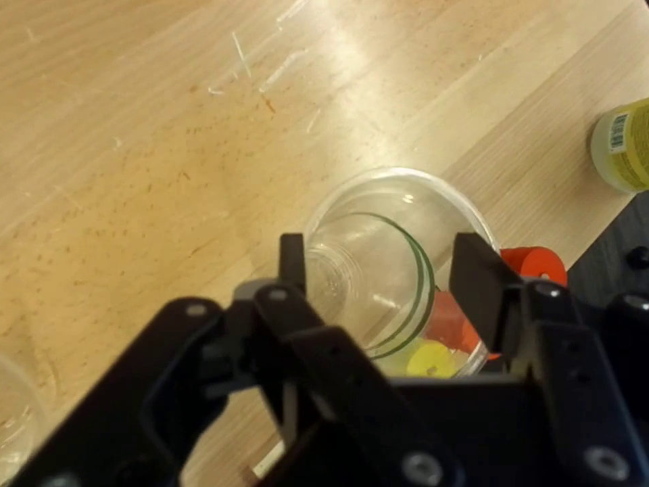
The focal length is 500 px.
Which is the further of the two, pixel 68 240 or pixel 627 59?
pixel 627 59

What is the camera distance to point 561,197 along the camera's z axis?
1.314 ft

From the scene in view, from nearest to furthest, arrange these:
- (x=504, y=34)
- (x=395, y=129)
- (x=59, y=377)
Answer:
(x=59, y=377), (x=395, y=129), (x=504, y=34)

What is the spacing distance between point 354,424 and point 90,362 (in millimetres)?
236

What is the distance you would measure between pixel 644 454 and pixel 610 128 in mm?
391

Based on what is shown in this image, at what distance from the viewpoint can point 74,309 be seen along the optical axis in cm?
26.5

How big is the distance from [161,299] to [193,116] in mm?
111

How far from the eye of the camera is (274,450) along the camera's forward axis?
29.5cm

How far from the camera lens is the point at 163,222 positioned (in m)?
0.286

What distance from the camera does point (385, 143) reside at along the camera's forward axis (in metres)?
0.345

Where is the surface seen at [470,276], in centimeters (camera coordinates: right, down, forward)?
(4.7, 1.1, 16.1)

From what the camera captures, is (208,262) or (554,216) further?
(554,216)

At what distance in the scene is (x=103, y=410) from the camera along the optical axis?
83 millimetres

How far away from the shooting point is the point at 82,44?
0.282 meters

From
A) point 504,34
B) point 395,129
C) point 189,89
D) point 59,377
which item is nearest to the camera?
point 59,377

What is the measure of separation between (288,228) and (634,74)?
346 mm

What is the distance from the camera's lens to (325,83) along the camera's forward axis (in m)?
0.333

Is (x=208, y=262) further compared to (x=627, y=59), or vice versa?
(x=627, y=59)

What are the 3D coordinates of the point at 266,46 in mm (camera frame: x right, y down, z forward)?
(-38, -128, 321)

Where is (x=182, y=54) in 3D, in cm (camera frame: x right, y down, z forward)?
(-8.7, -11.6, 30.0)

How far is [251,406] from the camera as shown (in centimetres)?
29.3

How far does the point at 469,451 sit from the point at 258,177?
25.0 cm

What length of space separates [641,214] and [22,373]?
229.9 centimetres
